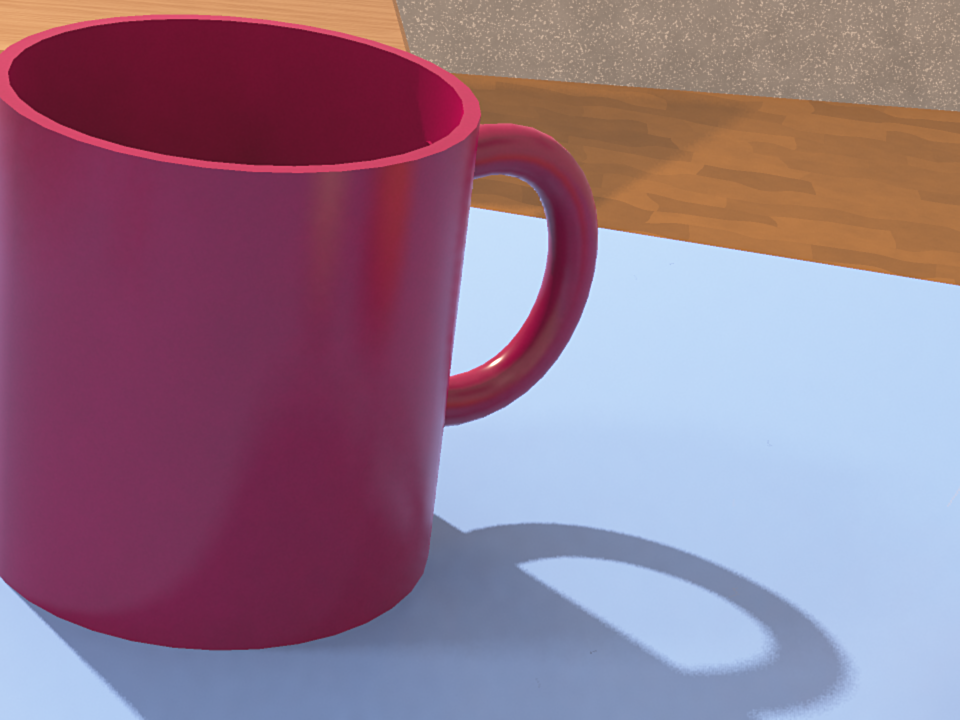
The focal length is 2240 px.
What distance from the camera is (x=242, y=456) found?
0.376 metres

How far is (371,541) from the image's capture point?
0.398 meters

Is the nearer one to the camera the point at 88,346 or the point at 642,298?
the point at 88,346

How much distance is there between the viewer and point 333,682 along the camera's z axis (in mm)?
387

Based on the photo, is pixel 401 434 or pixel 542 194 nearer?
pixel 401 434

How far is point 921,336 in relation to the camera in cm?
55.9

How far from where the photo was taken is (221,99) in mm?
435

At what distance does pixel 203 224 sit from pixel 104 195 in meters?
0.017

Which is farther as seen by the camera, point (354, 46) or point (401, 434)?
point (354, 46)

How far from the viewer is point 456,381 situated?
44.3 cm

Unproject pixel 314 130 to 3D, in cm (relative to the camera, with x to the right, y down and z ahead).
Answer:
(-3.2, -4.5, 43.6)

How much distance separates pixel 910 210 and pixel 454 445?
2.727m

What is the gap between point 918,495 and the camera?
47.8 centimetres

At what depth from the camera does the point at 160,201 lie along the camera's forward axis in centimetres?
35.7

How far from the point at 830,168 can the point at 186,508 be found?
294.2 centimetres

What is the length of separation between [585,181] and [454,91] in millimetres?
41

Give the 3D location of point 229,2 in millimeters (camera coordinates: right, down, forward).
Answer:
(-228, -326, 2039)
